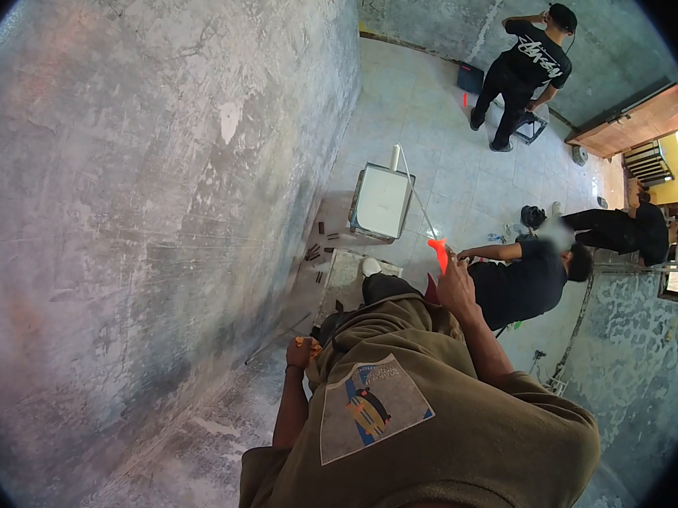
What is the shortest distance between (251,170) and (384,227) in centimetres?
79.2

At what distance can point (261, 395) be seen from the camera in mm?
1173

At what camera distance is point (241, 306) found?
112.2 centimetres

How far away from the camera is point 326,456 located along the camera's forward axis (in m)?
0.206

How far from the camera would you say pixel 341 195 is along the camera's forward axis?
2129 millimetres

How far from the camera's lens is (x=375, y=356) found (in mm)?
384

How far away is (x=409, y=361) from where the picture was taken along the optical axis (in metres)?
0.334

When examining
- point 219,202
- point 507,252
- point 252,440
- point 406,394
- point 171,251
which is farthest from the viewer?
point 507,252

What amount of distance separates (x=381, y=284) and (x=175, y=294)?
611mm

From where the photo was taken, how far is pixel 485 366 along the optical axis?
37.2 centimetres

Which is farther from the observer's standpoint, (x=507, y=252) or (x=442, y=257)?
(x=507, y=252)

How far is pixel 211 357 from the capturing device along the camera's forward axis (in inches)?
36.70

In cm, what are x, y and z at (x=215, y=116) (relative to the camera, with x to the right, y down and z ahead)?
(-30.3, -34.6, 53.1)

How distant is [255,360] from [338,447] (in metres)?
1.432

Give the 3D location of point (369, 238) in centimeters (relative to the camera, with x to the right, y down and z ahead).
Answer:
(24.3, -12.2, 210.4)

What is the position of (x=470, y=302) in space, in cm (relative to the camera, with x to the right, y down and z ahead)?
(25.5, 9.3, 45.2)

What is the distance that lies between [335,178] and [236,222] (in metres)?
1.364

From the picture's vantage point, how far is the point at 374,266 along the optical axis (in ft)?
4.366

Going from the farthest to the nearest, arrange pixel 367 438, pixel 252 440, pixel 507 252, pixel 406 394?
pixel 507 252
pixel 252 440
pixel 406 394
pixel 367 438

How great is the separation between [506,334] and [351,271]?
183.2 cm

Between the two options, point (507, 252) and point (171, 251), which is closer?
point (171, 251)

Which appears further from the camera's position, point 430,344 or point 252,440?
point 252,440

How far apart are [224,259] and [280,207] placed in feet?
1.545
